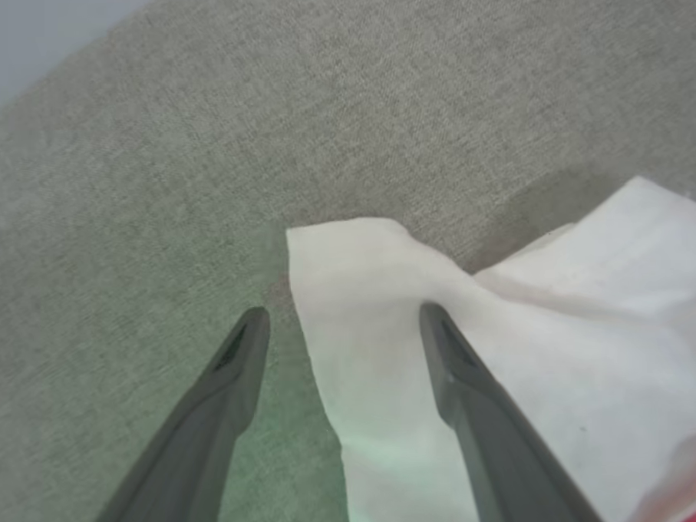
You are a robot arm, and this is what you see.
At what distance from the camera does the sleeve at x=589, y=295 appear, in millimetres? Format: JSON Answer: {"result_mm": 107}
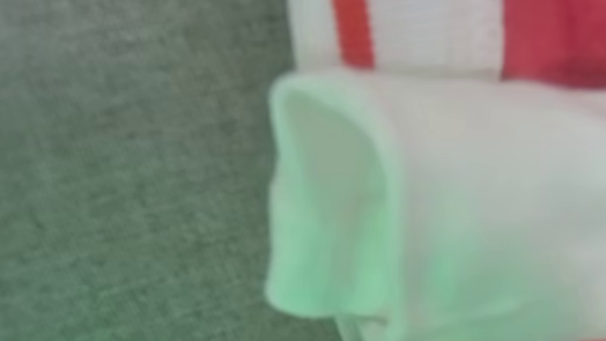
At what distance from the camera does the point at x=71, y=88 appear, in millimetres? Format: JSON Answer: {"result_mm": 82}
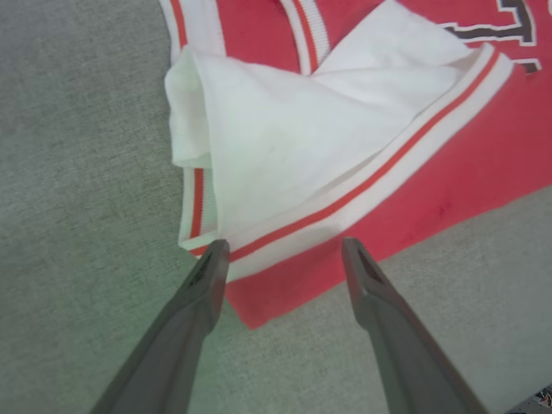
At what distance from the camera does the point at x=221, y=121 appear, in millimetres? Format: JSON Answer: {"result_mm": 104}
